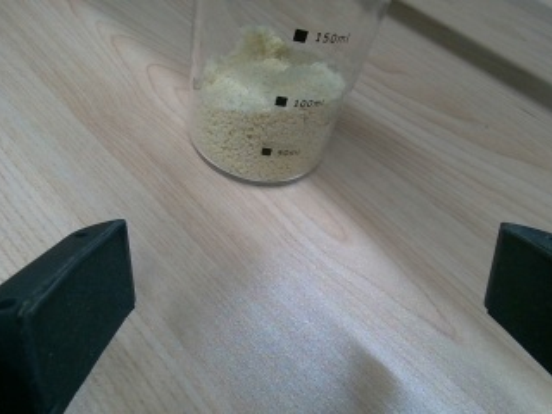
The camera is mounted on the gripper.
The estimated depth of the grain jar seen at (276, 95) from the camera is 116 mm.
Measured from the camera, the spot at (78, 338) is 68 mm away.
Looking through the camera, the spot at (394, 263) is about 139 mm away.
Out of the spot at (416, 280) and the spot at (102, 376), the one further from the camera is the spot at (416, 280).
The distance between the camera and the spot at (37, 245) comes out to 113 mm.
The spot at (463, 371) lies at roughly 118 mm from the camera.
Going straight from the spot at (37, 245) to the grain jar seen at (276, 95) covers 86 mm.
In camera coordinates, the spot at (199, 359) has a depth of 103 mm.
